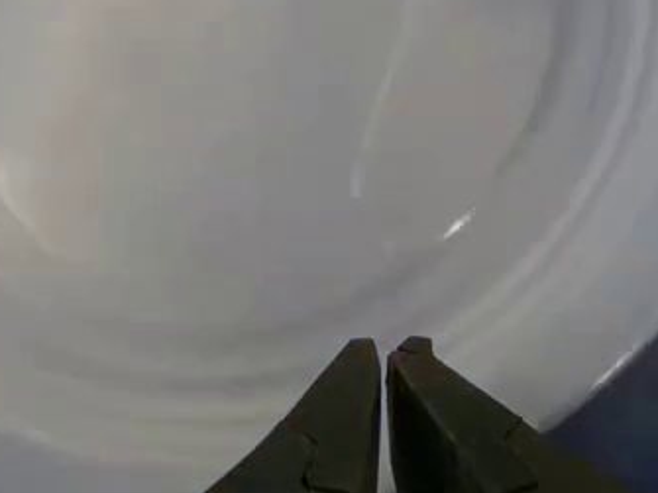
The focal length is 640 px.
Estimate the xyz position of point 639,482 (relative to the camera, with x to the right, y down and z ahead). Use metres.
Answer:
(0.065, 0.049, 0.131)

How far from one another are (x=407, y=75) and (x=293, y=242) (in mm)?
49

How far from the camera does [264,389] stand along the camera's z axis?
14.7cm

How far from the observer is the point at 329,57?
161mm

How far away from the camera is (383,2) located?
161mm

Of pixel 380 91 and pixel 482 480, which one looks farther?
pixel 380 91

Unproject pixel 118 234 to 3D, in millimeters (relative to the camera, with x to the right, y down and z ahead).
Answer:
(-54, -3, 163)

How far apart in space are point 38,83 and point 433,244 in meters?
0.121

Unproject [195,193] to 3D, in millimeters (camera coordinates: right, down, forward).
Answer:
(-34, -13, 161)

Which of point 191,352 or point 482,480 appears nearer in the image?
point 482,480

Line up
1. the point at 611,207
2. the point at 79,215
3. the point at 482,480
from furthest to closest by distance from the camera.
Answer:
the point at 79,215 → the point at 611,207 → the point at 482,480

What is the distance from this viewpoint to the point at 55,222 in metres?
0.169

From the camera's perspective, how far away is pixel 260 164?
0.159 metres

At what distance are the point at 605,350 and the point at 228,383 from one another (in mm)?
82

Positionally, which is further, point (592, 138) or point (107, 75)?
point (107, 75)

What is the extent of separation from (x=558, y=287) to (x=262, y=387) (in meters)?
0.069

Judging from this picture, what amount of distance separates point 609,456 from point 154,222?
119 millimetres

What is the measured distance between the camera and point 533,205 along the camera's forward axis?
0.463 feet

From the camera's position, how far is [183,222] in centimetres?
16.0

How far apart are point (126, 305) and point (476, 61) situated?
104 millimetres

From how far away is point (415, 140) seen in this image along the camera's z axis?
5.97 inches

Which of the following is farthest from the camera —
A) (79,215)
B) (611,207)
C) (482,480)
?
(79,215)

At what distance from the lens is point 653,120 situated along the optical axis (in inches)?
5.28
